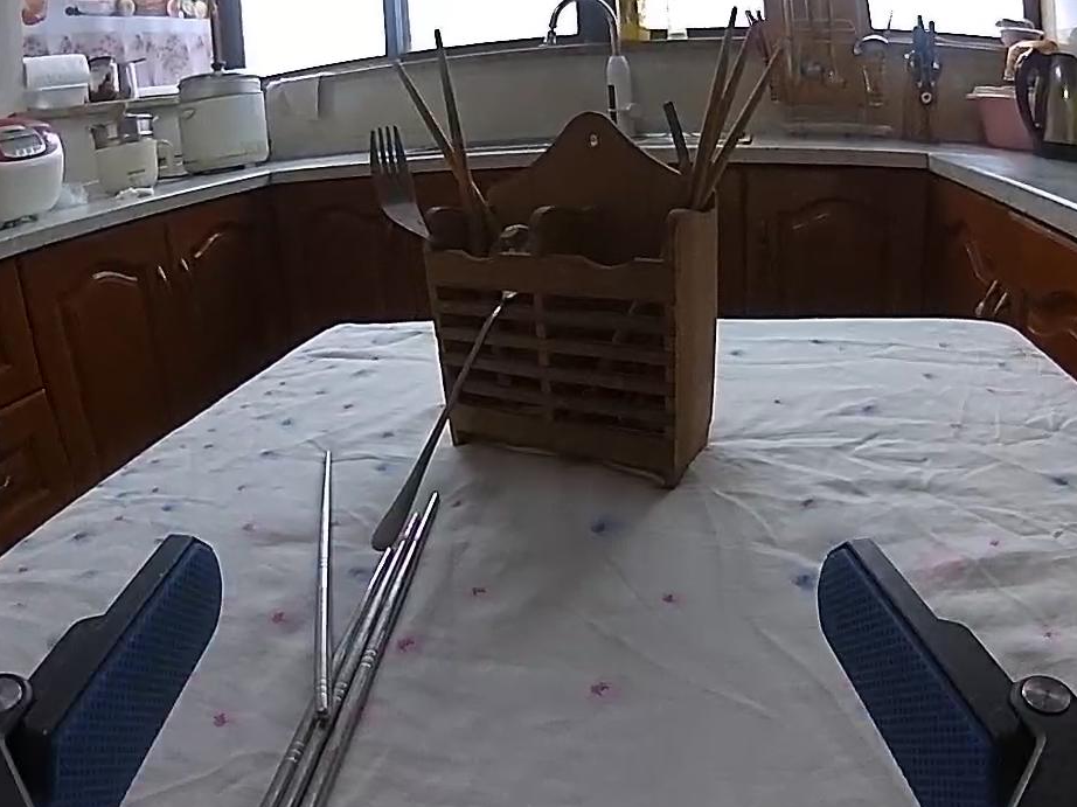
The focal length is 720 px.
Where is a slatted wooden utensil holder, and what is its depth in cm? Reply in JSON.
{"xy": [593, 361], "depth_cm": 33.1}
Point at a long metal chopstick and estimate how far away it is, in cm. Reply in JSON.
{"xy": [314, 799], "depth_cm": 16.7}
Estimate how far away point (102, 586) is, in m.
0.27
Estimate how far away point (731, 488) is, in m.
0.32
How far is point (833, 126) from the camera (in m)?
1.39
